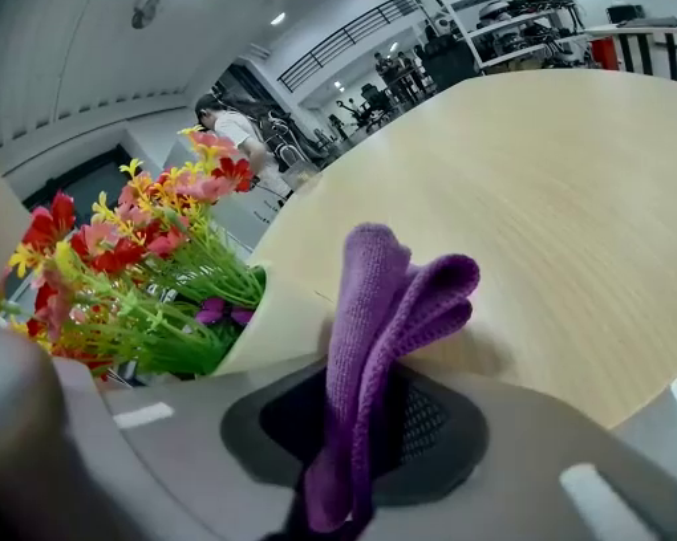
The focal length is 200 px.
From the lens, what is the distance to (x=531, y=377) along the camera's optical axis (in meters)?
0.072

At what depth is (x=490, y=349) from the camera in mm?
98

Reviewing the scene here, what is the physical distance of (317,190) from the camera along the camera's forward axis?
668 mm

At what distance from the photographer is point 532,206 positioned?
0.121 m

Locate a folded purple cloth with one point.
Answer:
(380, 345)

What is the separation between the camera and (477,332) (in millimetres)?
110

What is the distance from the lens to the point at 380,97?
4105 millimetres

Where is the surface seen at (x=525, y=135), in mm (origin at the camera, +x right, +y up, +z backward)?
(248, 180, -167)

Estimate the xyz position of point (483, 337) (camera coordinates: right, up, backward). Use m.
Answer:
(0.090, -0.044, -0.105)

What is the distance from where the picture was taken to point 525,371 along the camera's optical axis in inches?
3.01

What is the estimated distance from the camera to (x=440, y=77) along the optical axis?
1.326m

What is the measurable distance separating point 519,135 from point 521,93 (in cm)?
24.0
